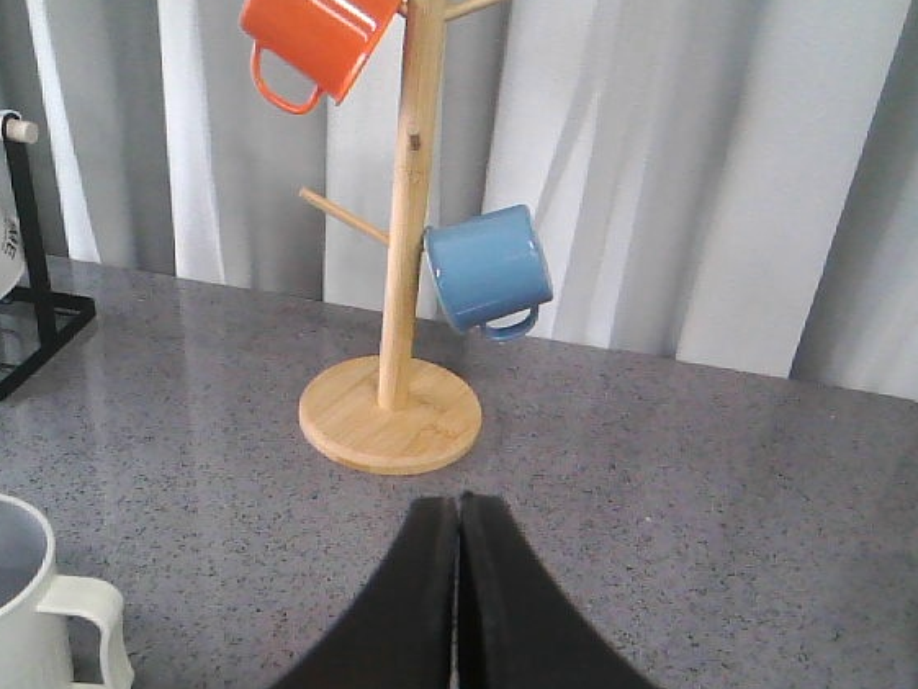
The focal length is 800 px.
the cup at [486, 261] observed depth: 49 cm
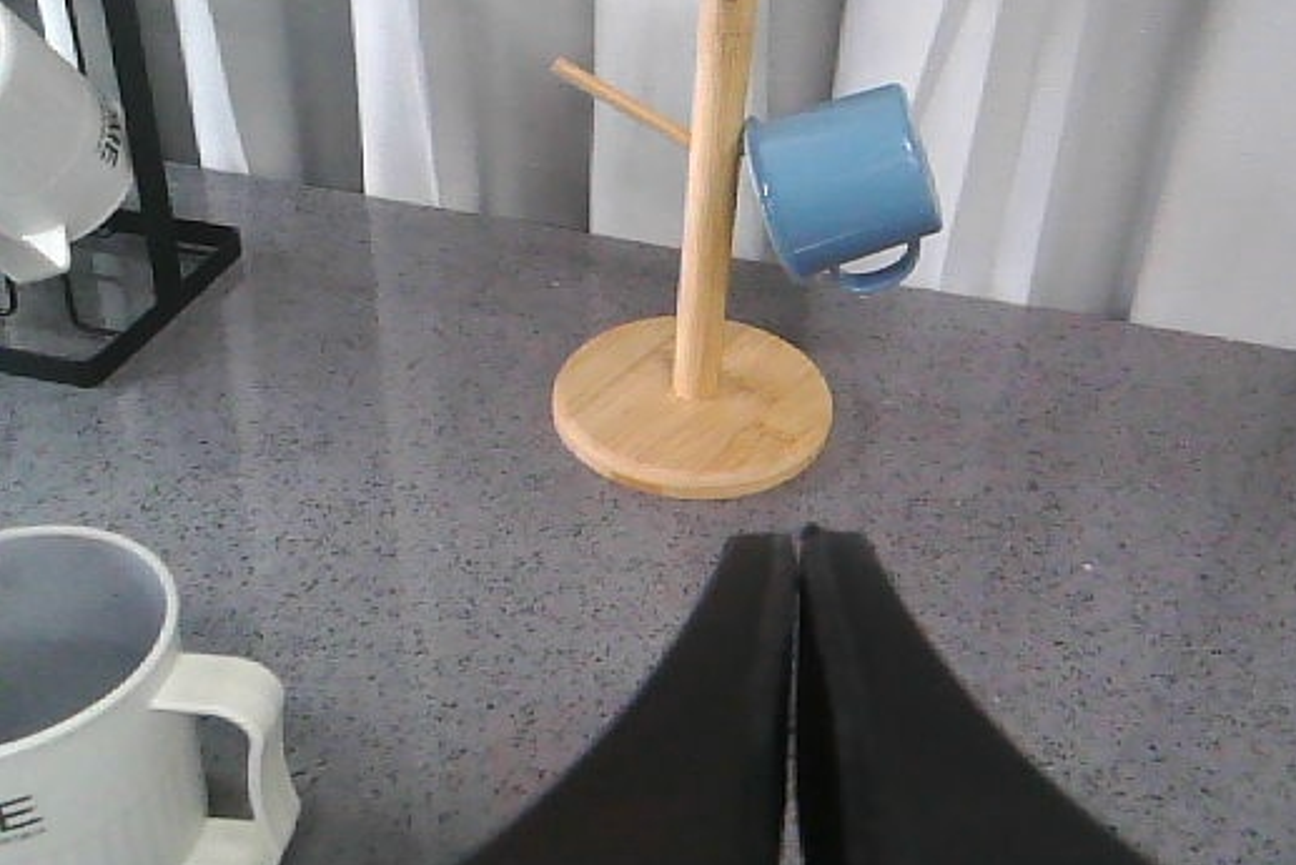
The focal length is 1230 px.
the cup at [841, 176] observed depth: 49 cm
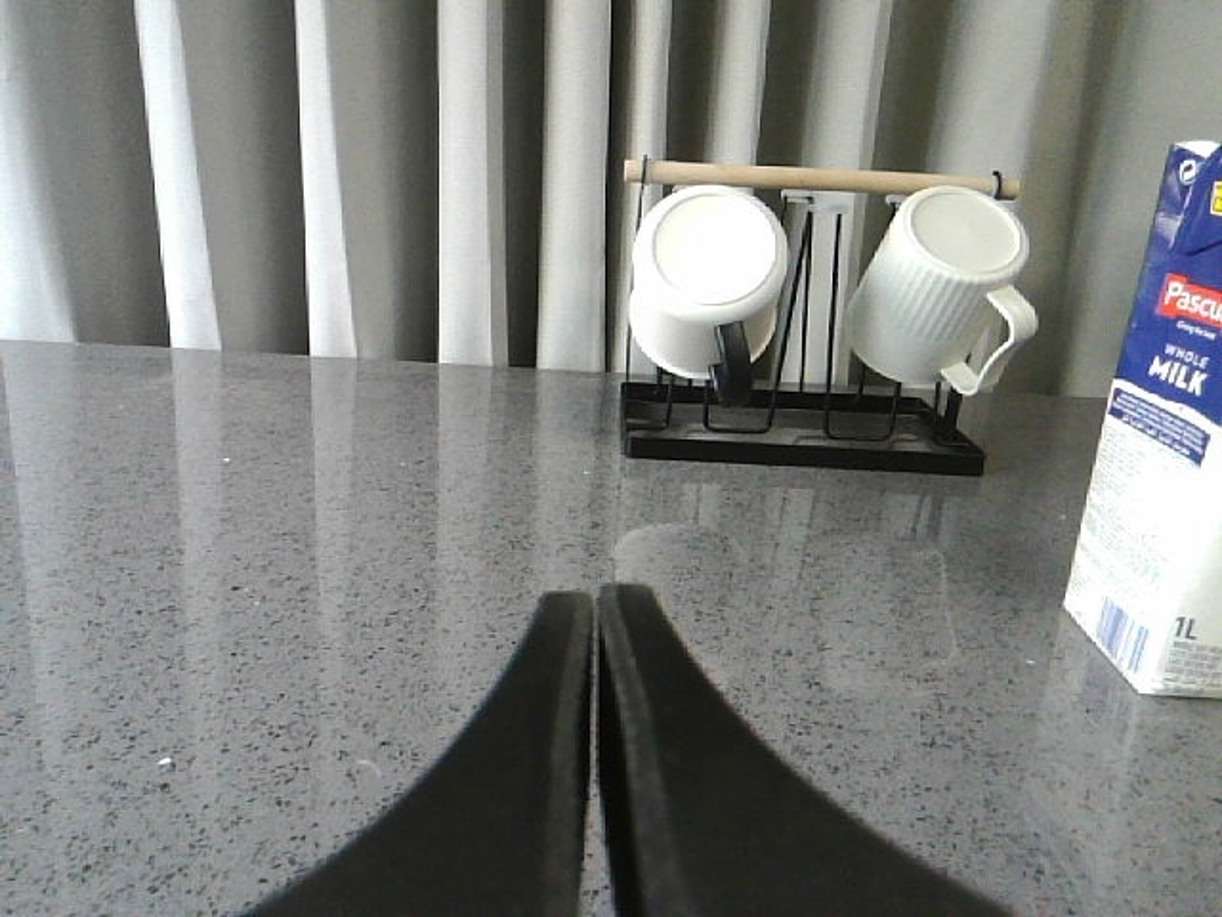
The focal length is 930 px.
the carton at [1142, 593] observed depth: 36 cm
